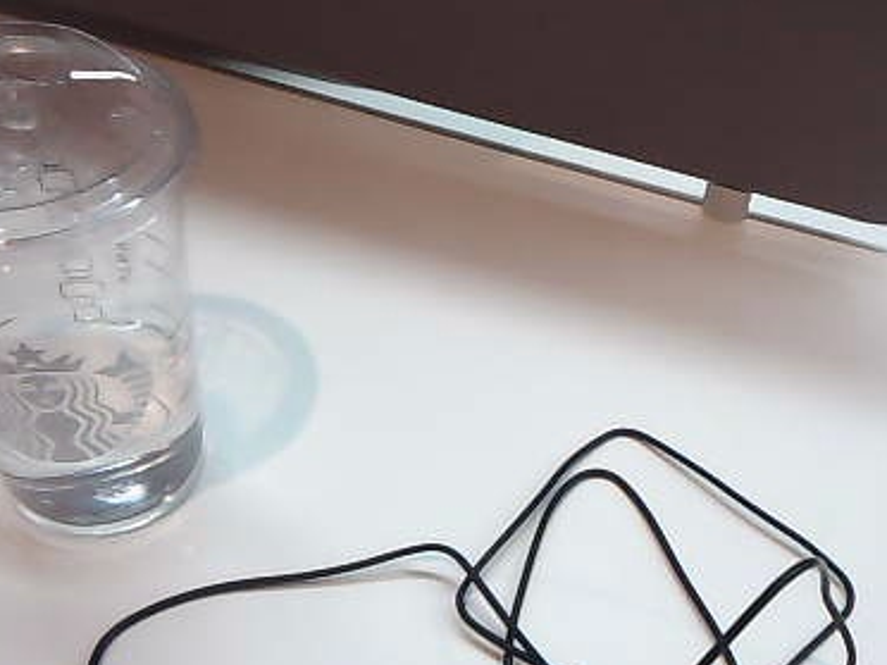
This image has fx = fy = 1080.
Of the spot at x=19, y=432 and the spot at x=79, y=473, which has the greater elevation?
the spot at x=19, y=432
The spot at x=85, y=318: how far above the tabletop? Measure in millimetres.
approx. 105 mm
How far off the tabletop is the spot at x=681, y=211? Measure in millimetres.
approx. 0 mm
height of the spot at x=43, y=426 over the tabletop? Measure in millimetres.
approx. 64 mm
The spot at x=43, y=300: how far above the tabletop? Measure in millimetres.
approx. 116 mm
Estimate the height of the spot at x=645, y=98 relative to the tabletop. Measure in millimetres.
approx. 65 mm
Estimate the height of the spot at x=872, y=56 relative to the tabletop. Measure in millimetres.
approx. 113 mm
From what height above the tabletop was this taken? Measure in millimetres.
approx. 329 mm
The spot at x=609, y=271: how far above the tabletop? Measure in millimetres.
approx. 0 mm
